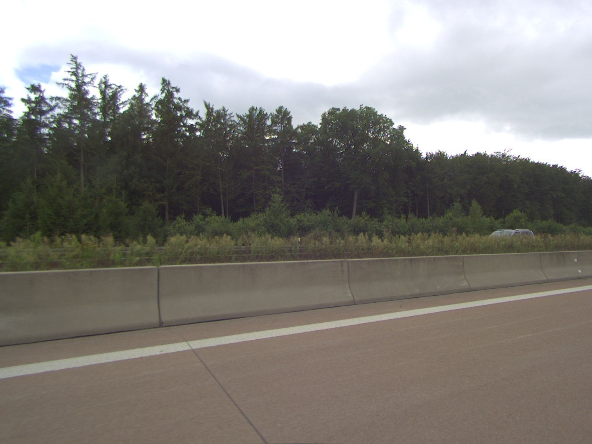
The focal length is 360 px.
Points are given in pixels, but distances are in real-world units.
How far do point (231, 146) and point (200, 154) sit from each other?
8.73 m

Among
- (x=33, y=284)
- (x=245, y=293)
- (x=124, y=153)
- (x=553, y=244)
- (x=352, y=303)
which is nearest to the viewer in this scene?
(x=33, y=284)

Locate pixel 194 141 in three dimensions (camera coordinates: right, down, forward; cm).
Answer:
(-1792, -1352, 6448)

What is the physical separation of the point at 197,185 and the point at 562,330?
7383 cm

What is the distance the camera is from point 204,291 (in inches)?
224

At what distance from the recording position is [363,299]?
707 cm

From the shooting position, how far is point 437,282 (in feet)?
27.0

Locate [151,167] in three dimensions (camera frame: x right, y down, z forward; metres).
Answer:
(-24.07, -8.68, 61.38)

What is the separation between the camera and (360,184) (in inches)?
2973

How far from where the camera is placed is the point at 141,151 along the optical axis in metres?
60.4

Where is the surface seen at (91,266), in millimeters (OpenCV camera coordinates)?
(-2802, 593, 5041)

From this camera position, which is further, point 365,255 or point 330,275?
point 365,255

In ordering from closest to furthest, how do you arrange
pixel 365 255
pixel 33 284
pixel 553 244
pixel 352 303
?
pixel 33 284
pixel 352 303
pixel 365 255
pixel 553 244

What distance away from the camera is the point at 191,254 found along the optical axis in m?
7.39

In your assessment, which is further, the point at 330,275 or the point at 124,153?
the point at 124,153

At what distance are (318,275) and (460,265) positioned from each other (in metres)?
4.17

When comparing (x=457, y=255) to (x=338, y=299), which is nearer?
(x=338, y=299)

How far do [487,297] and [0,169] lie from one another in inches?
2865

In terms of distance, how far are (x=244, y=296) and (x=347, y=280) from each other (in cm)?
217

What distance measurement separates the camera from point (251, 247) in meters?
7.82

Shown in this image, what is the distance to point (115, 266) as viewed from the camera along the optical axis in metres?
5.37

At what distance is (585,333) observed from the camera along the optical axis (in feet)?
17.0

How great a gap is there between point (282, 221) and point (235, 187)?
30.8 m
